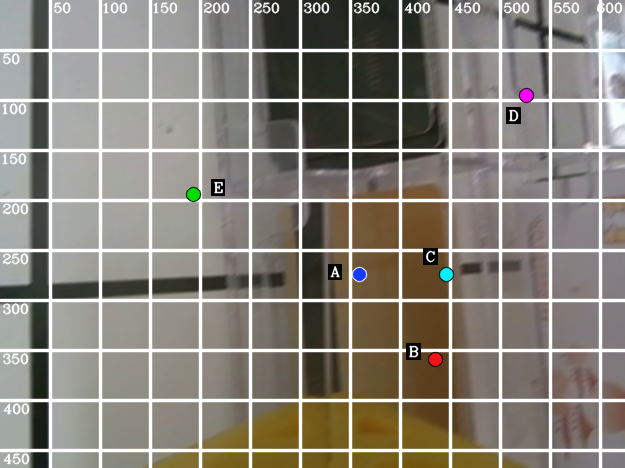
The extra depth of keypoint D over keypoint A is 95 mm.
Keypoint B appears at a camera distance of 139 mm.
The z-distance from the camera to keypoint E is 165 mm.
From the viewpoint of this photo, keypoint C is 137 mm away.
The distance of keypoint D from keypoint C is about 143 mm.
